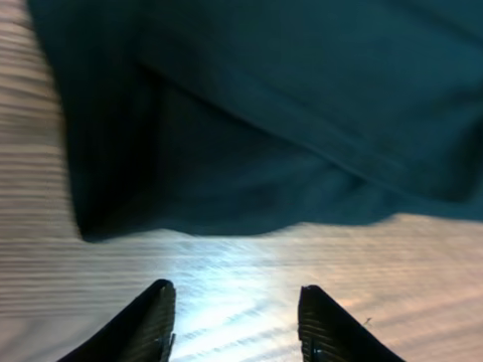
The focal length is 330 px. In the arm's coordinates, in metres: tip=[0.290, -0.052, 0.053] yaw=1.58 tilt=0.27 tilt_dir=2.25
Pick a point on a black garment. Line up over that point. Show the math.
Black garment: pixel (271, 115)
Where the gripper would land: (210, 219)
Error right in the picture ≈ 0.026 m
Error up in the picture ≈ 0.047 m
Picture right, in the arm's axes = (cos(yaw), sin(yaw)) = (cos(1.58), sin(1.58)) = (-0.009, 1.000)
Picture up, in the arm's axes = (-sin(yaw), cos(yaw)) = (-1.000, -0.009)
Move = error right · picture right + error up · picture up = 0.026 · (-0.009, 1.000) + 0.047 · (-1.000, -0.009) = (-0.047, 0.026) m
Target = tip + move = (0.290, -0.052) + (-0.047, 0.026) = (0.243, -0.026) m
Length of the move = √((-0.047)² + 0.026²) = 0.054 m
Lined up before the move (within 0.02 m)? 0.054 ≥ 0.02, so no
